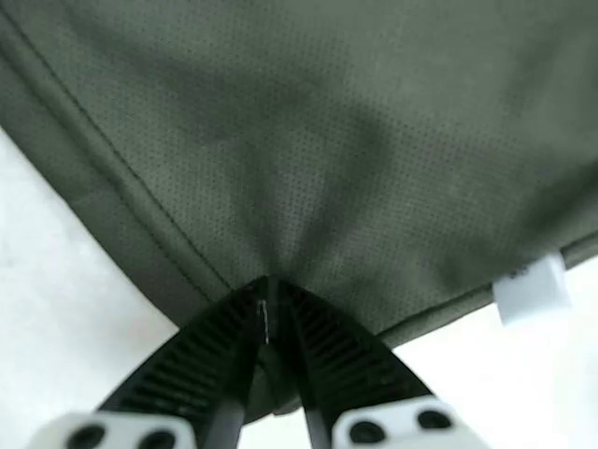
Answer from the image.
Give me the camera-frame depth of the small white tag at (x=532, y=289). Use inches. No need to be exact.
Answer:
Somewhere near 5 inches.
